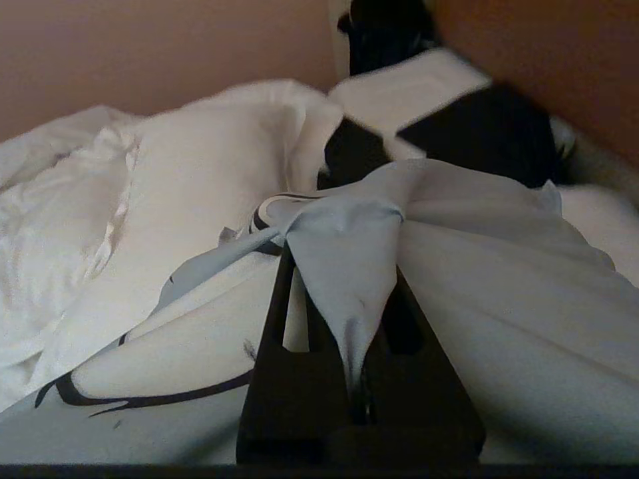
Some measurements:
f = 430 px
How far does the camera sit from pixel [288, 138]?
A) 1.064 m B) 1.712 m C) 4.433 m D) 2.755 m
A

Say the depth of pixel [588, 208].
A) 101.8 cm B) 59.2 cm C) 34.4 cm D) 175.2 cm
B

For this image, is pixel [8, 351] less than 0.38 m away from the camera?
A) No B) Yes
A

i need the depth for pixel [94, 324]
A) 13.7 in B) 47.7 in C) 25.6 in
C

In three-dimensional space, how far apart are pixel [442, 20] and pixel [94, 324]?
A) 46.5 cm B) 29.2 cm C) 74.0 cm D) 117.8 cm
D

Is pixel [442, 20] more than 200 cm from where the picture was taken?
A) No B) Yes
A

